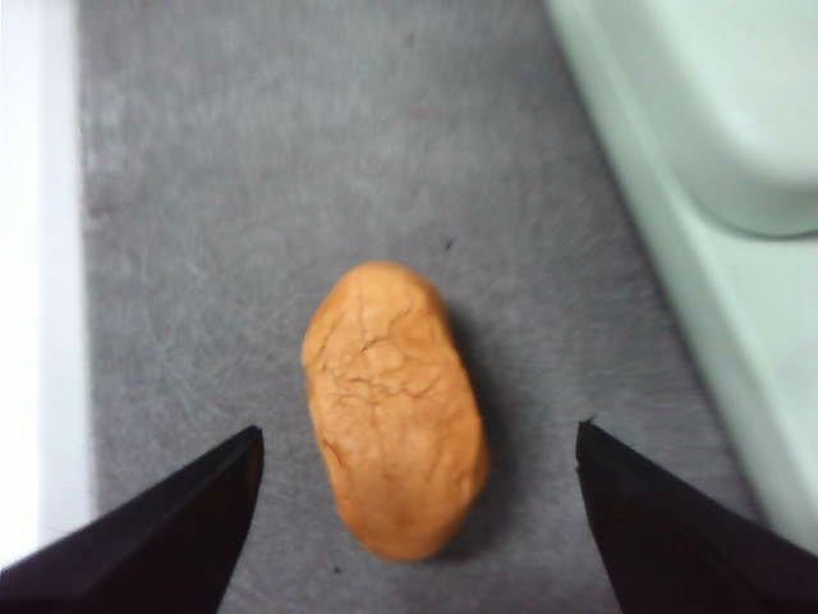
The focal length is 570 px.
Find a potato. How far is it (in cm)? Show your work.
Pixel: (394, 407)
Endpoints: (351, 271), (436, 552)
Size in pixels = √((436 - 351)² + (552 - 271)²) = 294 px
Actual size ≈ 8.8 cm
Depth = focal length · actual size / size in pixels = 570 · 8.8 / 294 = 17.1 cm
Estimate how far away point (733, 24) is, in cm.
16.5
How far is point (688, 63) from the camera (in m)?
0.165
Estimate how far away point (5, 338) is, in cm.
22.0
